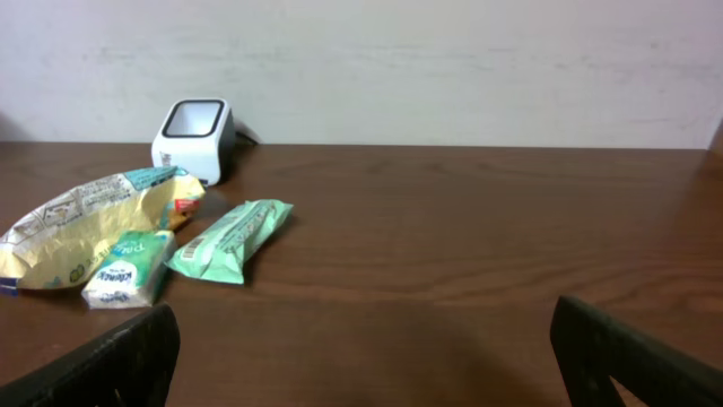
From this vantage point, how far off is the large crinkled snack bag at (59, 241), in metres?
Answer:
0.308 metres
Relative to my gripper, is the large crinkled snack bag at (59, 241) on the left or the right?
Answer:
Left
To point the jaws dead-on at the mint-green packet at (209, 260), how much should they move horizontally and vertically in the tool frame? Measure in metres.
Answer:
0.134 metres left; 0.112 metres down
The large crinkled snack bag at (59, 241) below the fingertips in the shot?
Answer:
No
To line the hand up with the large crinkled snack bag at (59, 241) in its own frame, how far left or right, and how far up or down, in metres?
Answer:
0.255 metres left; 0.087 metres down
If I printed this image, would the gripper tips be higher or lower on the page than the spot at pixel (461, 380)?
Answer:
Higher
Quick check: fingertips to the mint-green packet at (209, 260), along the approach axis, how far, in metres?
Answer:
0.203 metres
